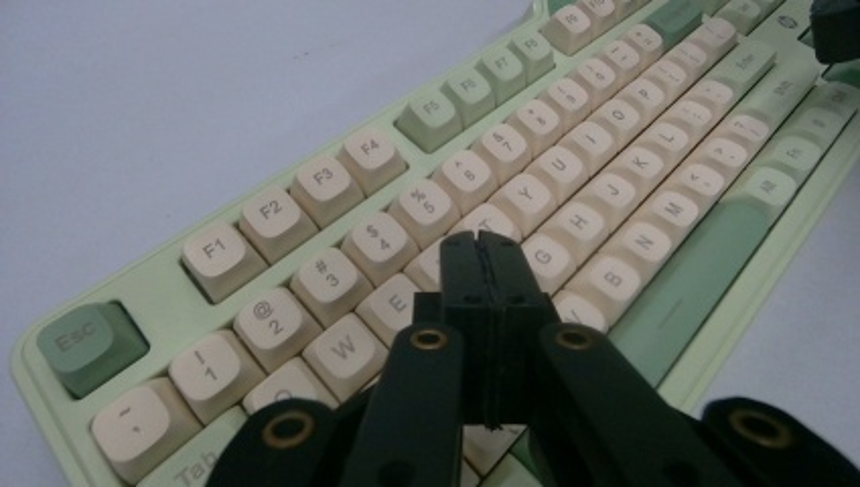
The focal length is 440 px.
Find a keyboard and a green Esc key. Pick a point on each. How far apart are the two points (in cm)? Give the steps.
Keyboard: pixel (631, 138), depth ≈ 17.0 cm
Green Esc key: pixel (90, 341), depth ≈ 10.9 cm
Difference across the image ≈ 17.5 cm
Depth difference = 17.0 - 10.9 = 6.1 cm
Total distance = √(difference across the image² + depth difference²) = √(17.5² + 6.1²) = 18.5 cm
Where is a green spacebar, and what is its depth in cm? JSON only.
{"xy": [662, 321], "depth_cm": 12.6}
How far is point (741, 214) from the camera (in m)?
0.15
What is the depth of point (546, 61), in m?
0.18
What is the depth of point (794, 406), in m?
0.14
